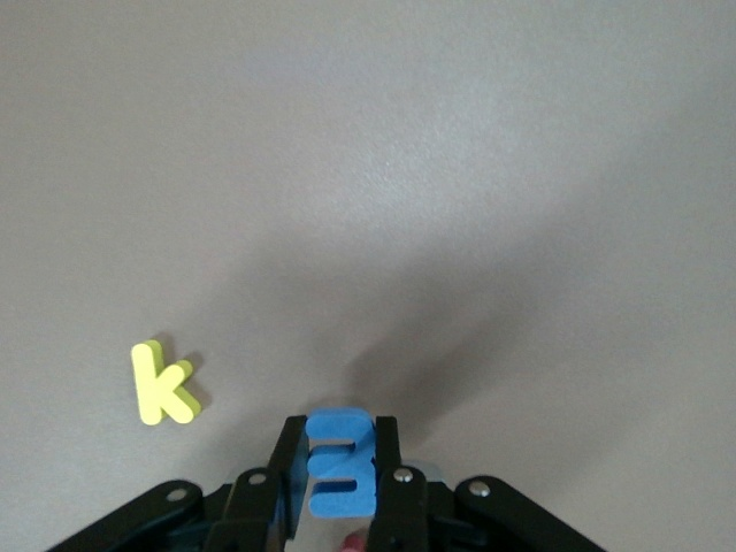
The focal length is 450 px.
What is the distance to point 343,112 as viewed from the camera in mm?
166

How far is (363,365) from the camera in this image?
17.6 centimetres

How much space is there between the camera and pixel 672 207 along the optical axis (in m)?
0.162

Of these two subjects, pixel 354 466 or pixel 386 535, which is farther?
pixel 354 466

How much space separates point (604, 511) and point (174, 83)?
23.7cm

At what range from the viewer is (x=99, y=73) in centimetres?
16.9

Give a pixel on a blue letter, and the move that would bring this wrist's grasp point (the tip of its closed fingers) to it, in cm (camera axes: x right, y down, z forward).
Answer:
(340, 461), offset (0.1, -0.1, -2.2)

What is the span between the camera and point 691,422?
0.170 metres

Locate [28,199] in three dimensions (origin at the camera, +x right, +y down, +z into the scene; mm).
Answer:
(-136, -31, 175)

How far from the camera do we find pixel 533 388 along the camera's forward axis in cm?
17.3

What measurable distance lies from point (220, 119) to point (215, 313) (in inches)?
2.96

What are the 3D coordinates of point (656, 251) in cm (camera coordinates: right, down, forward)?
(10.6, -1.0, 16.4)

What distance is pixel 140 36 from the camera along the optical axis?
0.167 m

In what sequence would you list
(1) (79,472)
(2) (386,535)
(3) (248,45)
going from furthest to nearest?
(1) (79,472), (3) (248,45), (2) (386,535)

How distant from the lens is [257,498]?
10.8 cm

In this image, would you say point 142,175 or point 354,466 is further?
point 142,175

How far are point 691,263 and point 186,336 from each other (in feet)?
0.642

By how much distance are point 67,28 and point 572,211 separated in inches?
8.00
